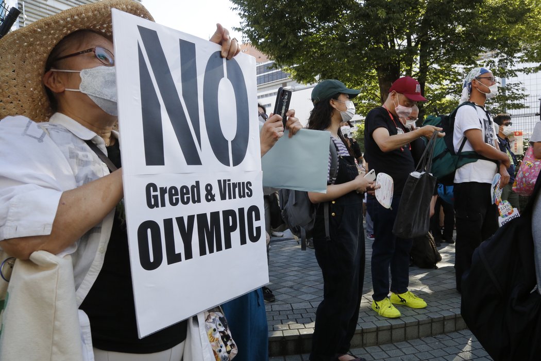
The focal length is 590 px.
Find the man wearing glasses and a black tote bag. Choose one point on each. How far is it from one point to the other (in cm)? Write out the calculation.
Man wearing glasses: at (475, 171), depth ≈ 368.1 cm
Black tote bag: at (417, 198), depth ≈ 335.4 cm
Difference in the image plane ≈ 47.8 cm
Depth difference = 368.1 - 335.4 = 32.7 cm
Straight-line distance = √(difference in the image plane² + depth difference²) = √(47.8² + 32.7²) = 57.9 cm
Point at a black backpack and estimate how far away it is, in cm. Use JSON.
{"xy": [304, 207], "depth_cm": 284.3}
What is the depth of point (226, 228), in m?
1.789
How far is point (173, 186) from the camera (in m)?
1.665
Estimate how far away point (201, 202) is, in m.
1.724
